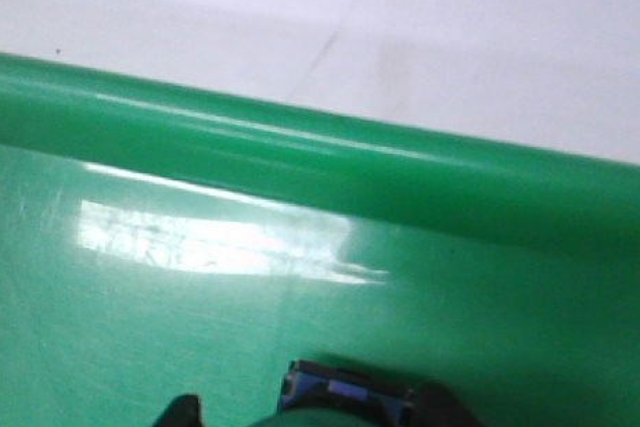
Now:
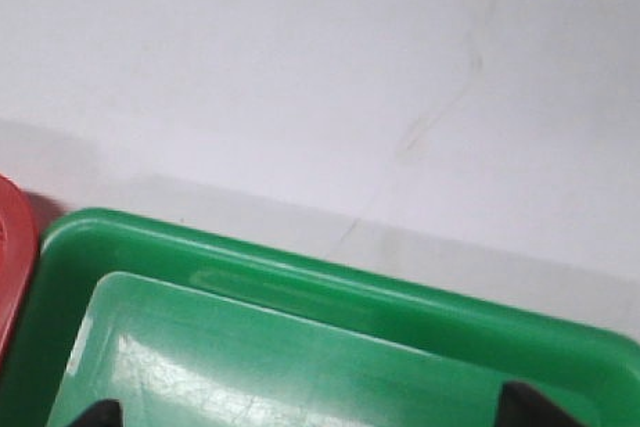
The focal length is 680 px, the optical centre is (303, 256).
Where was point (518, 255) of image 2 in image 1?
[604, 69]
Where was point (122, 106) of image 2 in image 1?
out of view
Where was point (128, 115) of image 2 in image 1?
out of view
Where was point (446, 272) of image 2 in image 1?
[487, 106]
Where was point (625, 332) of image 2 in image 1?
out of view
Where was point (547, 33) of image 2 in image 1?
out of view
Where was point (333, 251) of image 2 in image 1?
[303, 85]
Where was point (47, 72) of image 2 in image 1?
out of view
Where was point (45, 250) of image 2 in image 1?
out of view
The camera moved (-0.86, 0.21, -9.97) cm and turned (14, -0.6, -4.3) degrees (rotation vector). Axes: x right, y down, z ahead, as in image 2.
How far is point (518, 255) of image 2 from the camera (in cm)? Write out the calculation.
In image 1: (604, 69)
Lens distortion: small
Without the rotation = (604, 69) rotated by (-14, 0.6, 4.3) degrees = (610, 261)
Parallax in x = 610 - 518 = 92 px
Pixels from centre = 610 - 303 = 307 px
Depth = (focal length * move right - pixels from centre * move ahead) / parallax = (680 * (-0.86) - 307 * (-9.97)) / 92 = (-584.8 - (-3060.79)) / 92 = 2475.99 / 92 = 26.9 cm
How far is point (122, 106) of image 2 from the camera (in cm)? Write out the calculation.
In image 1: out of view, so can't triangulate
Estimated depth ~ 31.6 cm
